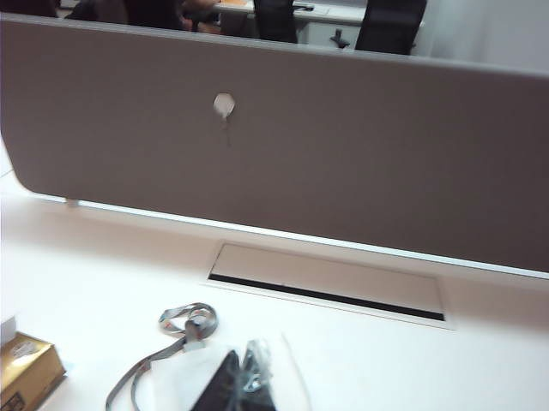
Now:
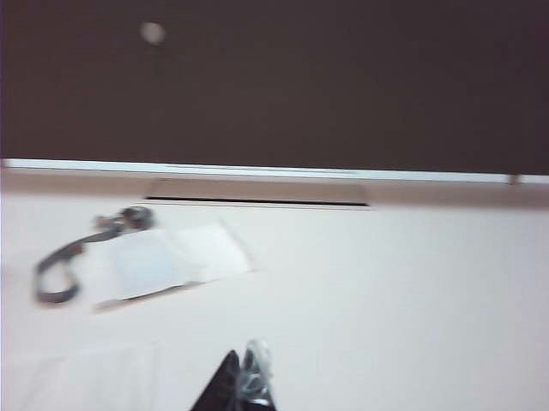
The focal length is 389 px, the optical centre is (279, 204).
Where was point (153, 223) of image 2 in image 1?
[214, 330]
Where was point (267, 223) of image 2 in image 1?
[330, 340]
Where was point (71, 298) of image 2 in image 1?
out of view
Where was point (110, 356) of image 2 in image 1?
out of view
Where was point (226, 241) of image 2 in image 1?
[286, 371]
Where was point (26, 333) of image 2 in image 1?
out of view
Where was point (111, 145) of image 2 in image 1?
[179, 202]
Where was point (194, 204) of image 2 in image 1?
[256, 293]
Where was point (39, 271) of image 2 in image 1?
[106, 401]
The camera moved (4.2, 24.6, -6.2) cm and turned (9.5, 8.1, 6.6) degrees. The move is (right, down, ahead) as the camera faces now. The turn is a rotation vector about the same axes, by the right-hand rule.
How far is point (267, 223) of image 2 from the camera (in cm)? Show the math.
Same point in image 1: (330, 340)
Lens distortion: small
With the camera's turn undone = (330, 340) rotated by (-9.5, -8.1, -6.6) degrees = (297, 411)
Parallax in y = 411 - 223 = 188 px
Pixels from centre = 411 - 204 = 207 px
Depth = (focal length · move down - pixels from centre · move ahead) / parallax = (389 · 24.6 - 207 · (-6.2)) / 188 = (9569.4 - (-1283.4)) / 188 = 10852.8 / 188 = 57.7 cm
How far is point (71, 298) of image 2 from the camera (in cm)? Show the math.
Same point in image 1: out of view, so can't triangulate
Depth ≈ 40.1 cm
